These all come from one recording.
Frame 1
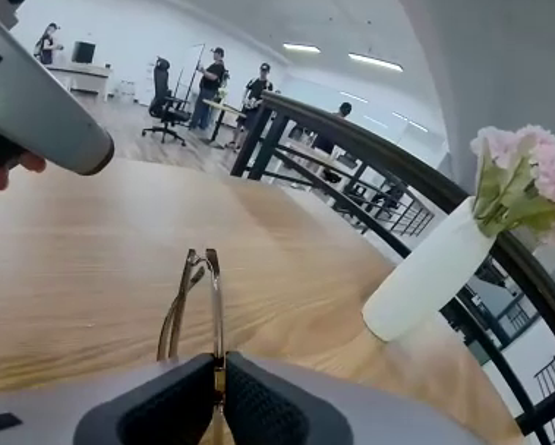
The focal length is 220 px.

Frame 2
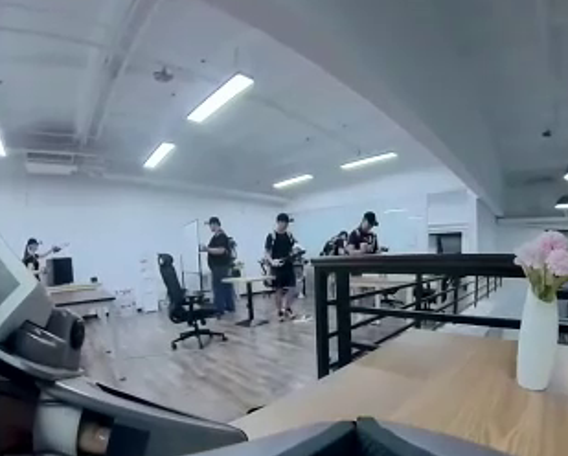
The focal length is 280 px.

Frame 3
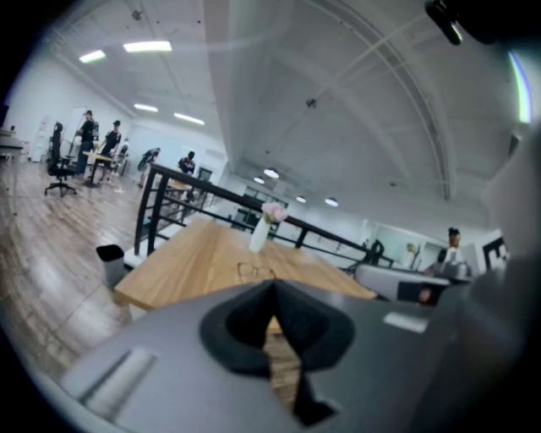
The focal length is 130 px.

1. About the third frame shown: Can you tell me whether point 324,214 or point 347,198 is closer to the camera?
The nearer one is point 347,198.
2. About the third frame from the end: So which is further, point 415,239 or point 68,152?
Point 415,239 is the more distant one.
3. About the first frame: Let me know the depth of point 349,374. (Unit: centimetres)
About 19.1 cm.
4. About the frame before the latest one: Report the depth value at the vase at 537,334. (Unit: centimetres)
It's 32.9 cm away.
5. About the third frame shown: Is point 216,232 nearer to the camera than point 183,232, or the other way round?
Point 183,232.
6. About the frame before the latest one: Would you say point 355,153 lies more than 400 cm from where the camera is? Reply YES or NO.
YES
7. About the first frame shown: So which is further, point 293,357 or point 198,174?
It would be point 198,174.
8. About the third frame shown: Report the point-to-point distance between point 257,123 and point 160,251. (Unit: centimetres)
~418.2 cm
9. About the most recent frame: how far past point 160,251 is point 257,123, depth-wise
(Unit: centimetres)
298.4 cm, approximately.
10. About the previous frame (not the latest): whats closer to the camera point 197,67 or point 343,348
Point 343,348 is nearer.
